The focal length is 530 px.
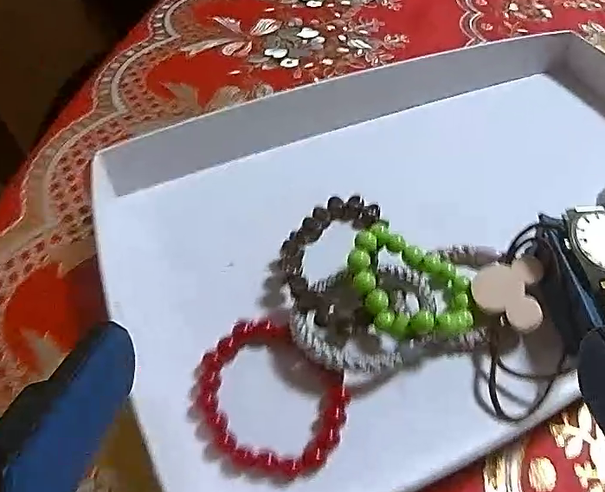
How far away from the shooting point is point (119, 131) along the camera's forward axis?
1.099 ft

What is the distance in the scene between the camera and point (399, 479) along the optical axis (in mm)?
187

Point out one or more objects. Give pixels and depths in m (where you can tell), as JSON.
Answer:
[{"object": "bright green bead bracelet", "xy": [404, 281]}, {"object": "red bead bracelet", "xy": [271, 404]}, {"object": "pale wooden mouse-head charm", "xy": [505, 288], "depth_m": 0.220}, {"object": "silvery grey braided band", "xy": [352, 352]}, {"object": "thin black cord", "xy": [505, 382]}, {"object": "shallow white tray", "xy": [189, 210], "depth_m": 0.283}]

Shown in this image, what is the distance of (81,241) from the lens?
275 mm

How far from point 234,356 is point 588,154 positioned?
242mm

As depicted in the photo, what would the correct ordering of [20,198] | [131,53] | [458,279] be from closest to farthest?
[458,279] → [20,198] → [131,53]

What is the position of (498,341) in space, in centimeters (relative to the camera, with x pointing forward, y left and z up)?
(21.3, -8.2, -4.2)

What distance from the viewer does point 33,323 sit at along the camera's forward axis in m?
0.241

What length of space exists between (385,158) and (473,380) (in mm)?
143

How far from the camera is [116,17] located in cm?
86.6

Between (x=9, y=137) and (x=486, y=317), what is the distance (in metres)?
0.671

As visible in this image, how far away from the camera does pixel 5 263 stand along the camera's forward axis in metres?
0.266

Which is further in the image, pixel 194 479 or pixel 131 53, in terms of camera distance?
pixel 131 53

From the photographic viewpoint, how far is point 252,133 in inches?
11.78

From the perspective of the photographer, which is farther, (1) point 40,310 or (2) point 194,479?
(1) point 40,310

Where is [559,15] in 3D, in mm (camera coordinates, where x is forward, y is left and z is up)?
(422, -239, 213)

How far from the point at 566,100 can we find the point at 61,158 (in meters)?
0.346

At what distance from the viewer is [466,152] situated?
0.990 ft
